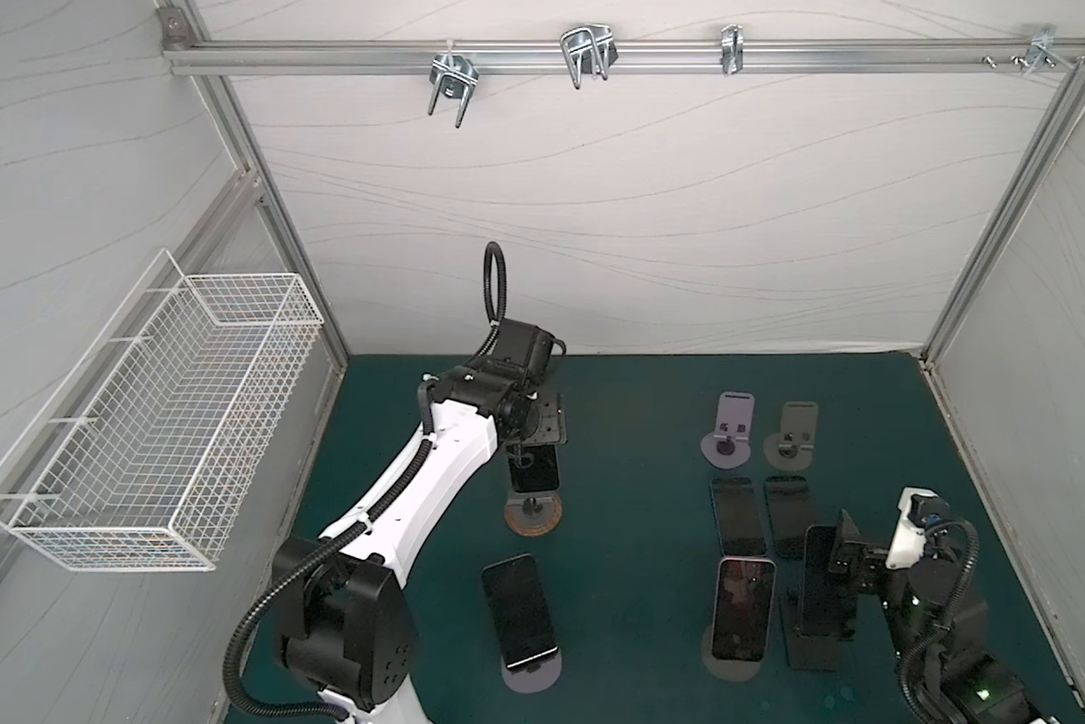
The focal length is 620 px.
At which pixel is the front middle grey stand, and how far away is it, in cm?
(737, 671), 85.2 cm
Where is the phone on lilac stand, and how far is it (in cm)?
(741, 526), 99.3 cm
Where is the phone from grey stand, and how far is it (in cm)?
(784, 494), 103.7 cm
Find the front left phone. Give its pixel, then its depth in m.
(526, 630), 0.798 m
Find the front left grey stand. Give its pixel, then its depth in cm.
(536, 678), 84.9 cm
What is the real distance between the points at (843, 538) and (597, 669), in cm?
37.9
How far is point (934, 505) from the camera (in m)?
0.65
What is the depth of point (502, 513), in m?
1.02
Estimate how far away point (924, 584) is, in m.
0.59
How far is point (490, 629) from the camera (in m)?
0.79
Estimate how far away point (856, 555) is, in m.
0.72
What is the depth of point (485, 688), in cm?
84.6
